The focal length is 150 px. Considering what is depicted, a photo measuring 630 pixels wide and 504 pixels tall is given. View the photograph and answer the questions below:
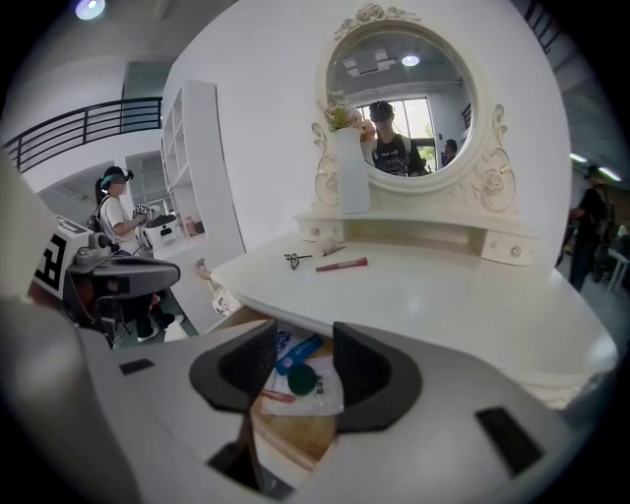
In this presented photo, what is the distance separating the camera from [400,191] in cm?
38.8

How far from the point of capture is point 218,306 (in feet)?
2.469

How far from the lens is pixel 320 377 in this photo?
8.69 inches

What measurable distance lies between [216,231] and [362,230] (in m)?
0.911

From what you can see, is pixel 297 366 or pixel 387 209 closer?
pixel 297 366

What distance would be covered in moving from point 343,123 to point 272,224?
0.613 metres

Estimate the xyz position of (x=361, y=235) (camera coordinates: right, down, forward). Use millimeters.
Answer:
(185, -55, 496)

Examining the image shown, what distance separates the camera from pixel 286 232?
0.774m

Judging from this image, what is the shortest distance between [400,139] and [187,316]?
1395mm

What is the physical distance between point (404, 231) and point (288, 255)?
1.222 ft

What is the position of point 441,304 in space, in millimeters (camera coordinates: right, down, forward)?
(203, 81, 175)

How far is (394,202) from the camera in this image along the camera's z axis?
16.29 inches

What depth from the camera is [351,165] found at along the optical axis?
365 millimetres

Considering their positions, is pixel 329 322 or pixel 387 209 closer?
pixel 329 322

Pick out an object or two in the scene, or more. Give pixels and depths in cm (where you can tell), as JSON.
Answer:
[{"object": "blue tube", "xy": [298, 352], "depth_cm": 27.1}, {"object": "person", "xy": [119, 212]}, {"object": "white vase", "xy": [352, 172], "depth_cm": 37.0}, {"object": "white packet", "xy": [323, 392]}, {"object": "oval mirror", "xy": [404, 94]}, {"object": "black eyelash curler", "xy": [296, 259], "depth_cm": 35.0}]

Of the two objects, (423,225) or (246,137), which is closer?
(423,225)

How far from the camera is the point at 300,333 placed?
12.64 inches

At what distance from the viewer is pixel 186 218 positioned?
3.580 ft
